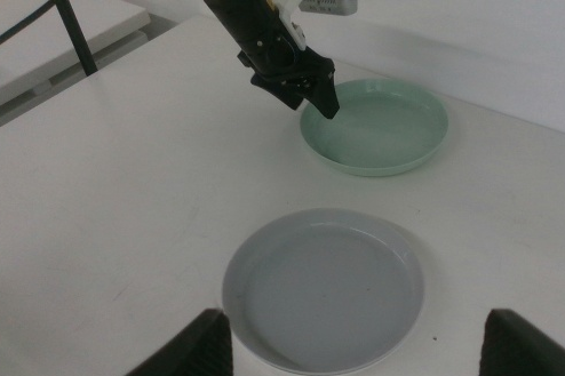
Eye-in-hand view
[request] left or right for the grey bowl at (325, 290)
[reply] left
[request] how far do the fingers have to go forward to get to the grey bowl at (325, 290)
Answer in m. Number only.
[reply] 0.329
